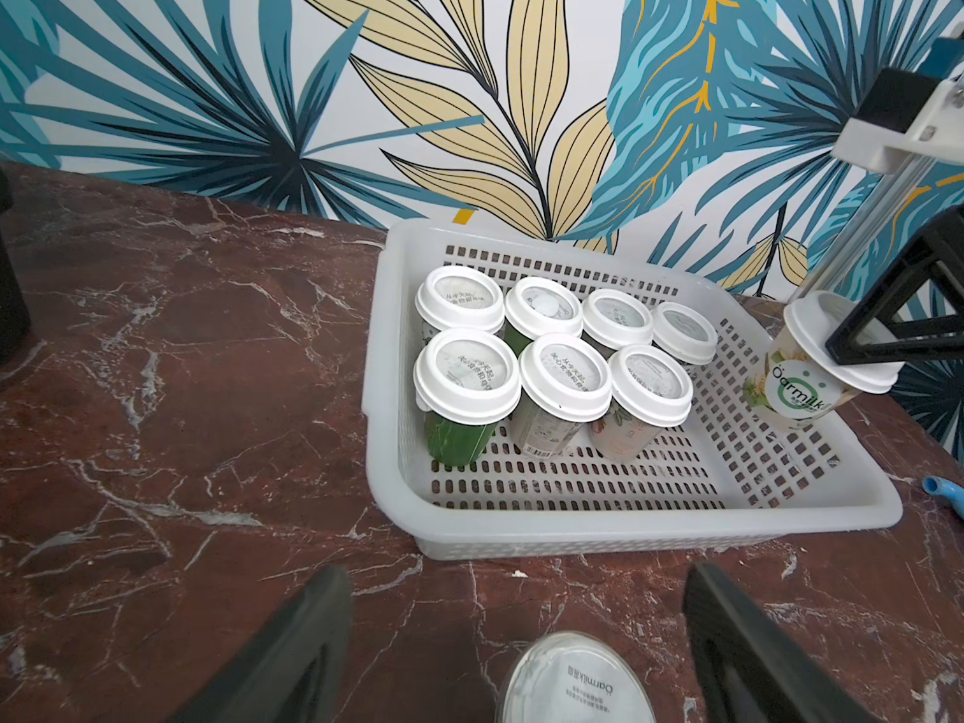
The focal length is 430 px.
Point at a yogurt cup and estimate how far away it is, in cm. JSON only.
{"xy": [467, 379], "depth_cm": 28.5}
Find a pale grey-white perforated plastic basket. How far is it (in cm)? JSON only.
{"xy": [731, 482], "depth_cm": 38.6}
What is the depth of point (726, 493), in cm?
38.4
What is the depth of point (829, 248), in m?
0.787
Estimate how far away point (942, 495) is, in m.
0.481
